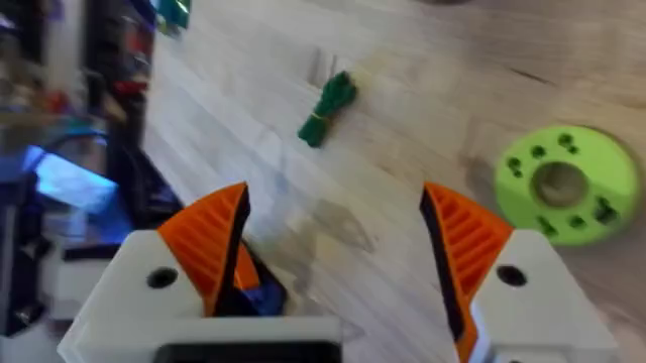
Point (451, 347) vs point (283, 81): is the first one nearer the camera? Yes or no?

Yes

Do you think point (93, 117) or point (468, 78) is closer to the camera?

Point (468, 78)

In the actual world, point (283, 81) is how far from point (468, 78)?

Approx. 10.8 inches

